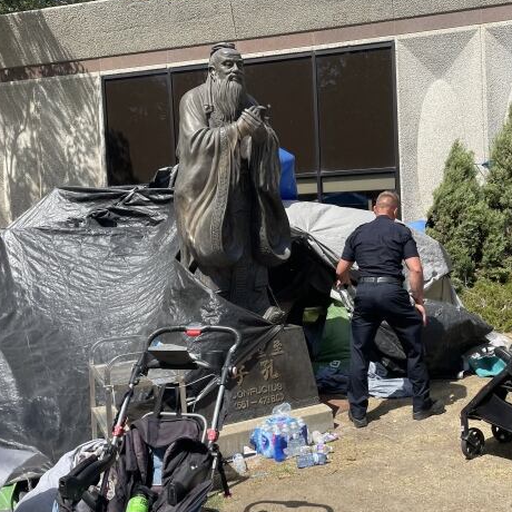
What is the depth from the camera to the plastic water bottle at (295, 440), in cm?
503.1
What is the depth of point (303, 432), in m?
5.13
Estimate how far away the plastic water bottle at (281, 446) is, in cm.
493.8
